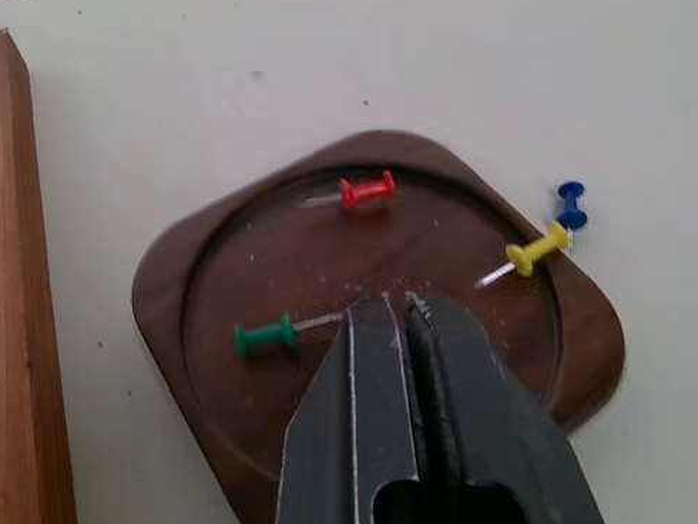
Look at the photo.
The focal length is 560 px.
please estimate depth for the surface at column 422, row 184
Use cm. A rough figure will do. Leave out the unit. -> 15
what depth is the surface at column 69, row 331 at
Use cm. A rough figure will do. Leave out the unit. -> 13
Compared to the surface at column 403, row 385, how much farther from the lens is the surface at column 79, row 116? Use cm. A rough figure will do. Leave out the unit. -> 11
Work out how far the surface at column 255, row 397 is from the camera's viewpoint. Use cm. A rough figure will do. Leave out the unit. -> 12
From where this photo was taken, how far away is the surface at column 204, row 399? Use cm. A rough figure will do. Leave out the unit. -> 12
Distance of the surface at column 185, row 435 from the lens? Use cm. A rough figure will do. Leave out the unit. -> 12
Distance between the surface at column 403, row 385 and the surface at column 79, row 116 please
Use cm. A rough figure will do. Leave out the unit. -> 16
